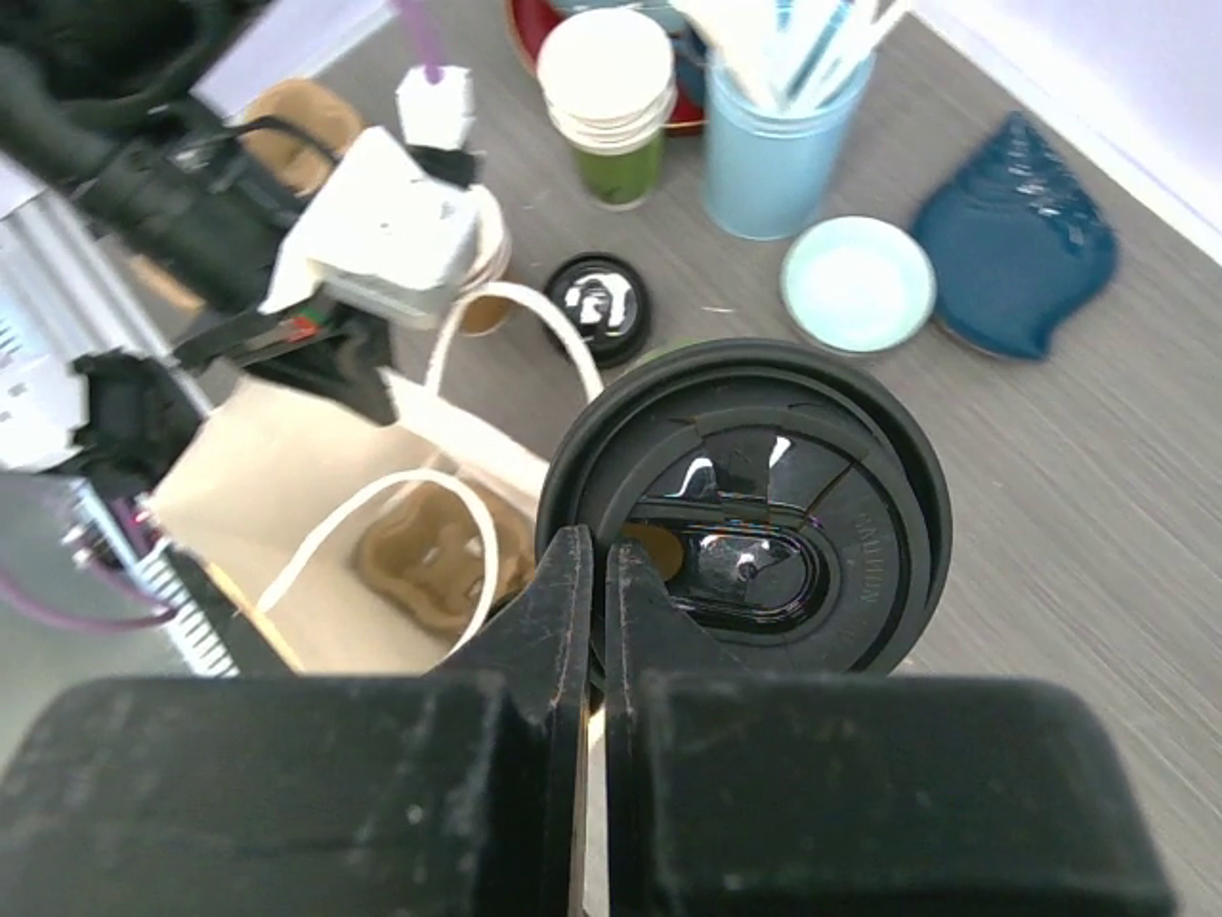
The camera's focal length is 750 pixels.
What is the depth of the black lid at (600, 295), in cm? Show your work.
Physical span ≈ 8.6 cm
Endpoints: (573, 259), (639, 348)
Apparent span = √((639 - 573)² + (348 - 259)²) = 111 px
Distance from the camera = focal length · physical span / apparent span = 750 · 8.6 / 111 = 58.1 cm
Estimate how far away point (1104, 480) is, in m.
0.566
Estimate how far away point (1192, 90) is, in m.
0.564
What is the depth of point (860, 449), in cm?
14.3
